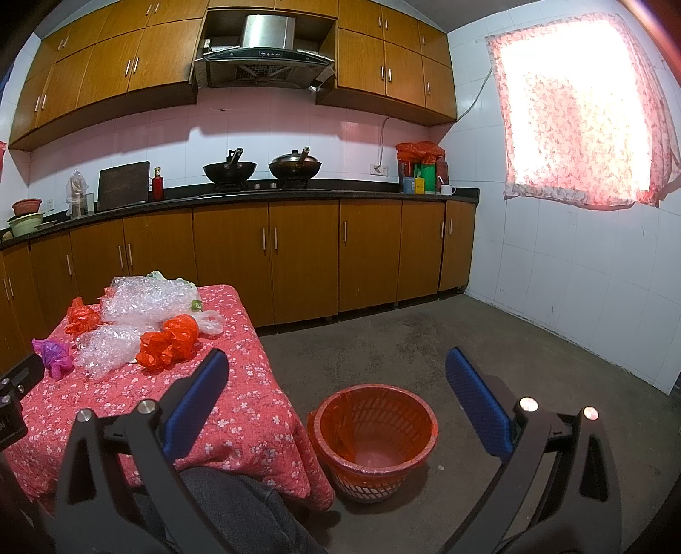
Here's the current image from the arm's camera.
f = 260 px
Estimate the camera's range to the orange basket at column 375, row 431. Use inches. 26.0 inches
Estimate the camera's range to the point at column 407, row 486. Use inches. 22.2 inches
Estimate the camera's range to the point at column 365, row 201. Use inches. 56.1 inches
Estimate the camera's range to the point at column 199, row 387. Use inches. 3.4 inches
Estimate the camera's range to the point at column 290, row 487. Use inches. 9.8 inches
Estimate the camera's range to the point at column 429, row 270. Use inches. 69.5 inches
